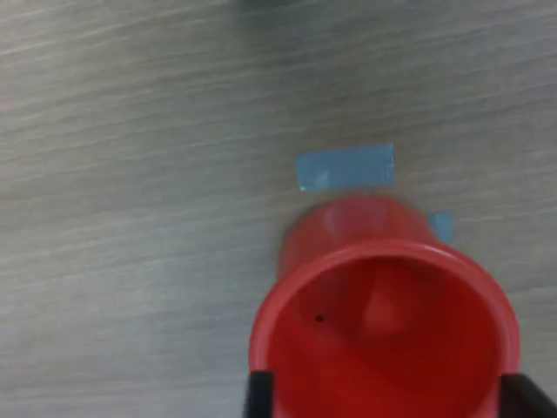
Depth estimate for the surface at [55, 331], please. Use a full sentence.
=> The distance from the camera to the surface at [55, 331] comes out to 27.6 centimetres.
Depth estimate for the surface at [221, 119], please. Use a full sentence.
=> The distance from the camera to the surface at [221, 119] comes out to 23.5 centimetres.
Depth estimate for the surface at [184, 31], please. Use a full sentence.
=> The distance from the camera to the surface at [184, 31] comes out to 22.2 centimetres.
Depth estimate for the surface at [445, 113], please. Use a full sentence.
=> The distance from the camera to the surface at [445, 113] comes out to 23.2 centimetres.
